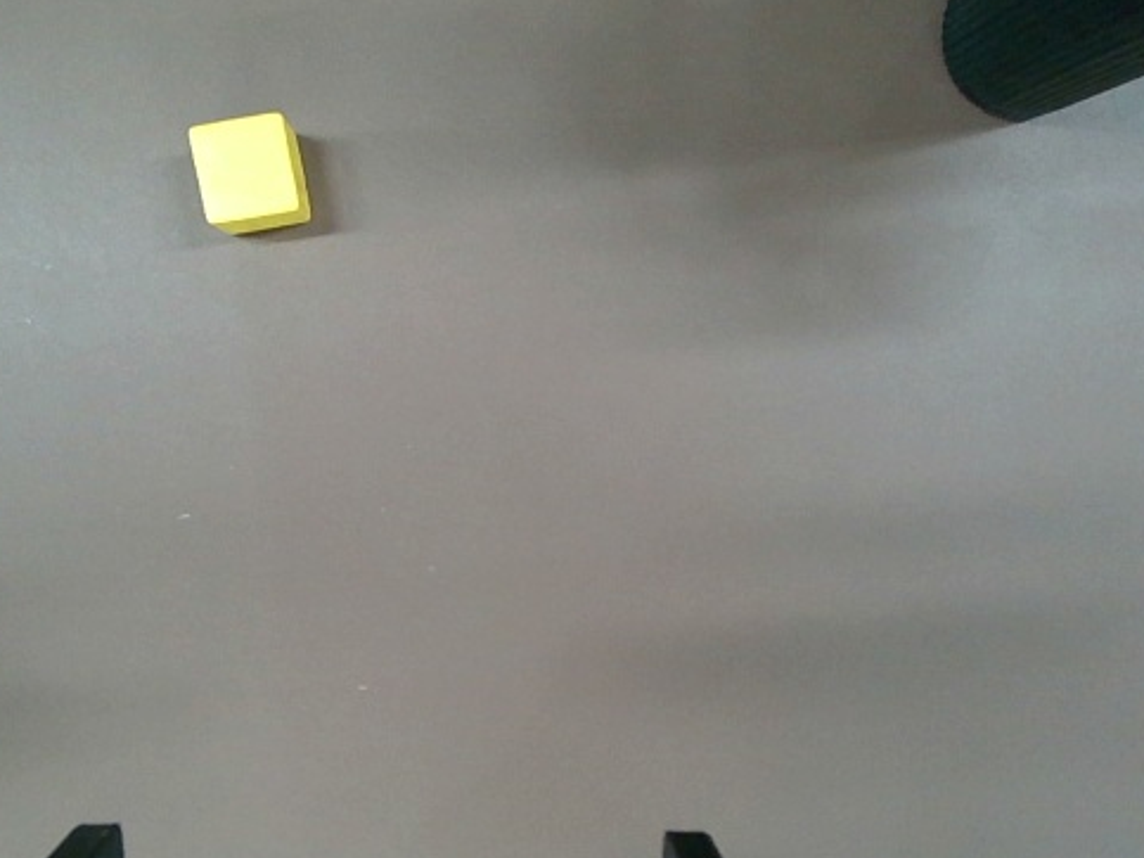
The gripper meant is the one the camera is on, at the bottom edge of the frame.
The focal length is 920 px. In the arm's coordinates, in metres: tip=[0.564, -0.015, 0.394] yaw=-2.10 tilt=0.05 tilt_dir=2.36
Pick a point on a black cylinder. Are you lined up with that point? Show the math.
Black cylinder: pixel (1088, 22)
Spot straight below the gripper: (445, 515)
Error right in the picture ≈ 0.272 m
Error up in the picture ≈ 0.225 m
Picture right, in the arm's axes = (cos(yaw), sin(yaw)) = (cos(-2.10), sin(-2.10)) = (-0.505, -0.863)
Picture up, in the arm's axes = (-sin(yaw), cos(yaw)) = (0.863, -0.505)
Move = error right × picture right + error up × picture up = 0.272 × (-0.505, -0.863) + 0.225 × (0.863, -0.505) = (0.057, -0.348) m
Target = tip + move = (0.564, -0.015) + (0.057, -0.348) = (0.621, -0.363) m
Distance to move = √(0.057² + (-0.348)²) = 0.353 m
Lined up (within 0.02 m)? 0.353 ≥ 0.02, so no
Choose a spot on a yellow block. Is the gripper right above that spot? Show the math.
Yellow block: pixel (245, 171)
Spot straight below the gripper: (445, 515)
Error right in the picture ≈ -0.098 m
Error up in the picture ≈ 0.187 m
Picture right, in the arm's axes = (cos(yaw), sin(yaw)) = (cos(-2.10), sin(-2.10)) = (-0.505, -0.863)
Picture up, in the arm's axes = (-sin(yaw), cos(yaw)) = (0.863, -0.505)
Move = error right × picture right + error up × picture up = -0.098 × (-0.505, -0.863) + 0.187 × (0.863, -0.505) = (0.211, -0.010) m
Target = tip + move = (0.564, -0.015) + (0.211, -0.010) = (0.775, -0.025) m
Distance to move = √(0.211² + (-0.010)²) = 0.211 m
Lined up (within 0.02 m)? 0.211 ≥ 0.02, so no
